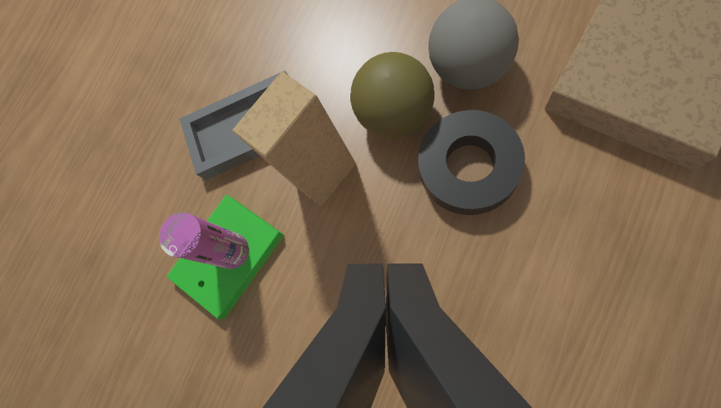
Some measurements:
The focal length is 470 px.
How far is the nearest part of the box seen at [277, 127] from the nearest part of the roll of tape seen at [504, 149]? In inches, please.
2
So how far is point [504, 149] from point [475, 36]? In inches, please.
3
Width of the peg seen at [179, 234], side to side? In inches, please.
1
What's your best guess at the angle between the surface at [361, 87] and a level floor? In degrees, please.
39
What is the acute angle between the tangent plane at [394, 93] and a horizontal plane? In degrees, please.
25
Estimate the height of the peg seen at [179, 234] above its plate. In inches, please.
3
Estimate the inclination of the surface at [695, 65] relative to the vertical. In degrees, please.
90
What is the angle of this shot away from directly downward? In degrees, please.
17
